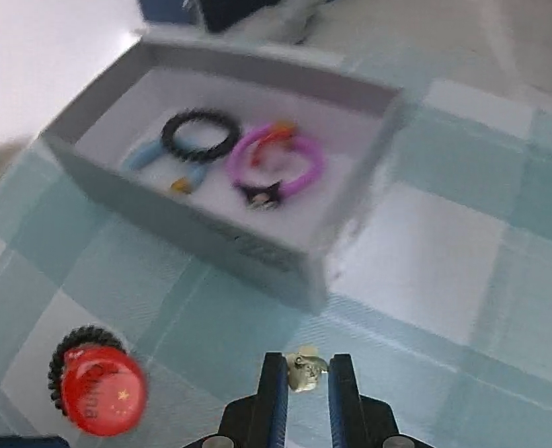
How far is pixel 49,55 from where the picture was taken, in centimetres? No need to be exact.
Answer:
85
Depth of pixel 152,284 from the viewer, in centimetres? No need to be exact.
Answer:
21
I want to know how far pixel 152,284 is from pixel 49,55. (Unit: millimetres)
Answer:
940
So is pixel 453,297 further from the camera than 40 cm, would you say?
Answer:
No.
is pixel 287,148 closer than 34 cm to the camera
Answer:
Yes.
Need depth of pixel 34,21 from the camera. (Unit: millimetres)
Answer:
776
